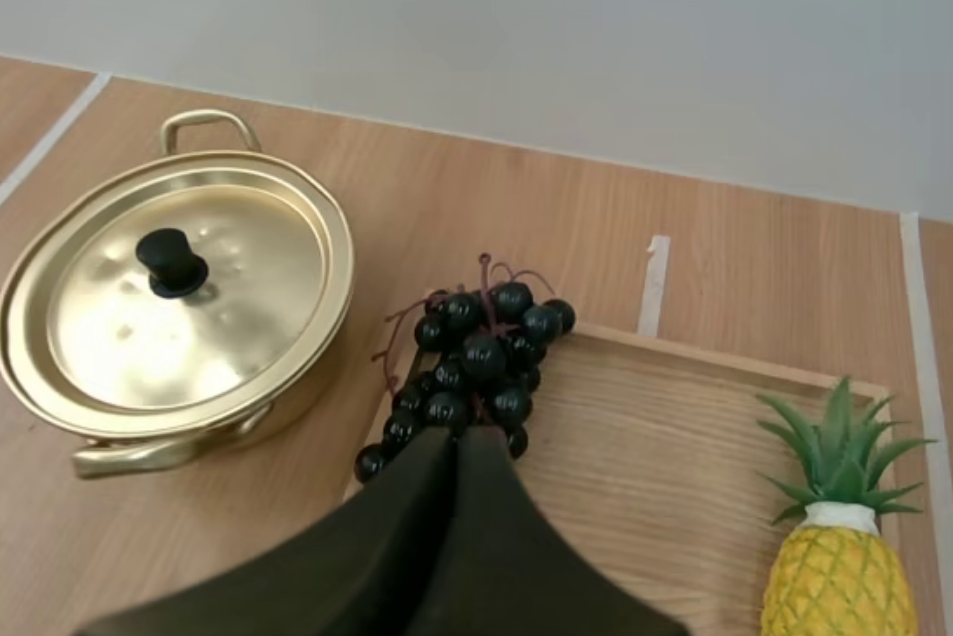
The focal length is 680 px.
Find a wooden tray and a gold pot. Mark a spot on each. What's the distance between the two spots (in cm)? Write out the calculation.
Wooden tray: at (643, 459), depth ≈ 35.2 cm
Gold pot: at (159, 318), depth ≈ 31.9 cm
Gap in the image plane ≈ 24.7 cm
Depth gap = 35.2 − 31.9 = 3.3 cm
Distance = √(gap in the image plane² + depth gap²) = √(24.7² + 3.3²) = 24.9 cm
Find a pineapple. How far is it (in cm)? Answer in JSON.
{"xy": [837, 615], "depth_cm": 26.0}
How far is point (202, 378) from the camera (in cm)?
30.7
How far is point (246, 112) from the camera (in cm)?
51.0
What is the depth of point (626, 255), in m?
0.438
